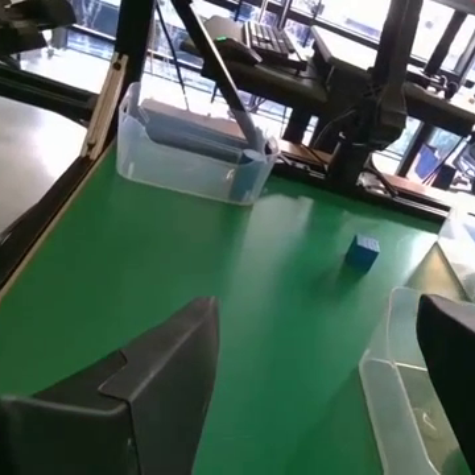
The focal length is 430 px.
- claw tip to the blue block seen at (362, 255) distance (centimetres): 42.3
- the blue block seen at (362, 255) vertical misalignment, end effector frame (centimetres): down 14.6
